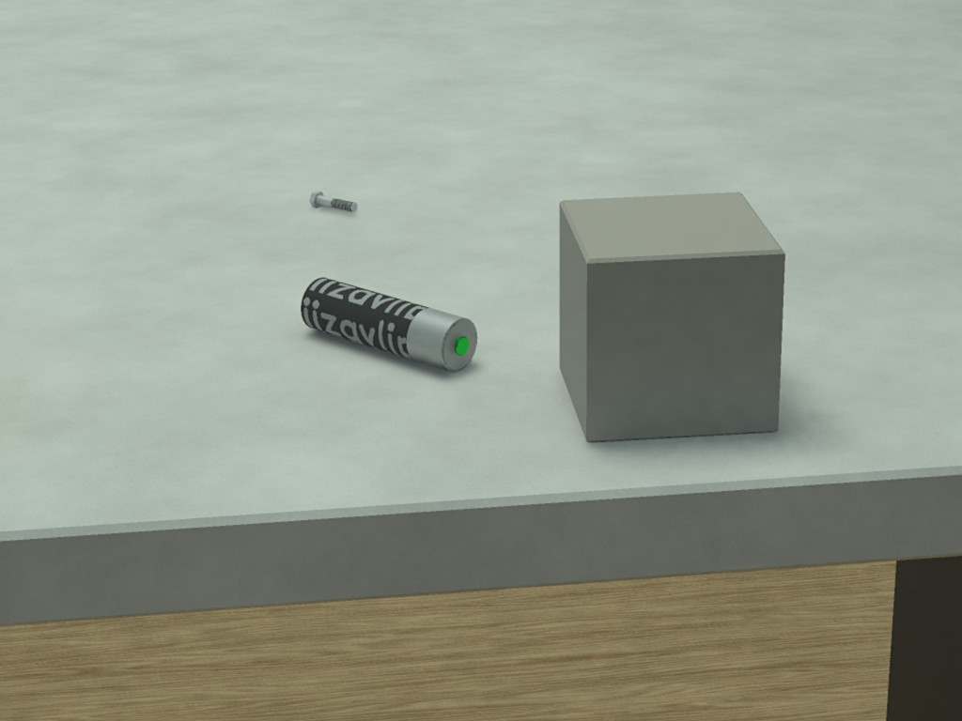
**Question:** I need the actual distance from the cube at (670,316) to the bolt at (331,202), not the on-screen one. Tell me briefly.
**Answer:** They're about 26.2 cm apart.

**Question:** Pixel (661,375) vs the bolt at (331,202), which is nearer the lens? Tell me briefly.
**Answer:** Pixel (661,375) sits closer.

**Question:** Which lies at a shorter distance from the camera: pixel (748,694) or pixel (691,299)? Tell me briefly.
**Answer:** The nearer one is pixel (691,299).

**Question:** Does pixel (556,307) appear deeper in the image than the cube at (670,316)? True or false?
**Answer:** True

**Question:** What distance is the battery at (389,324) from the camera at? Tell me briefly.
**Answer:** 70.6 cm.

**Question:** How much distance separates the camera from pixel (723,320)? Tell me briefly.
**Answer:** It's about 63.5 cm away.

**Question:** Compute the depth of pixel (588,282) in camera coordinates. Tell me briefly.
**Answer:** About 62.6 cm from the camera.

